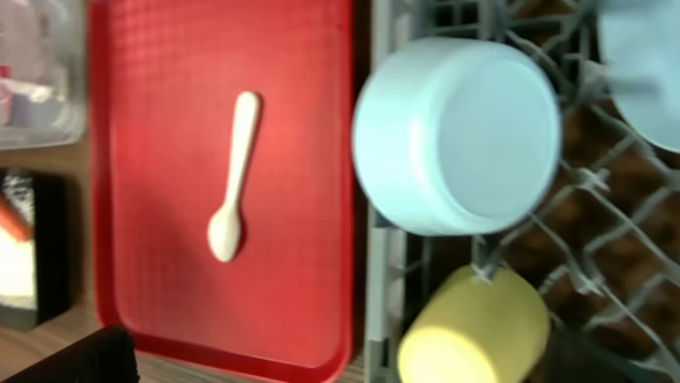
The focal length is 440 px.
**Question:** Output the position of the smooth yellow cup relative to the camera: x, y, z in millimetres, axes x right, y down, z forward.
**Answer:** [69, 81, 224]

